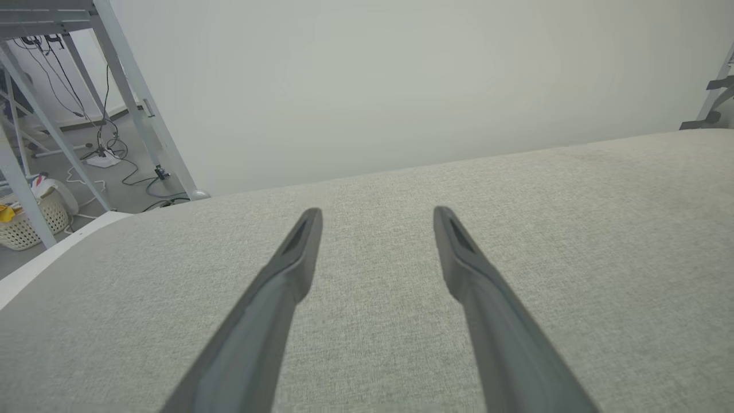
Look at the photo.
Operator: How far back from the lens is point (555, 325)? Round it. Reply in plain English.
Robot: 16 cm, roughly.
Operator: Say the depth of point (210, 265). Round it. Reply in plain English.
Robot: Looks like 24 cm.
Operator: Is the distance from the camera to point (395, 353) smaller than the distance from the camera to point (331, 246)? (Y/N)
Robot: Y
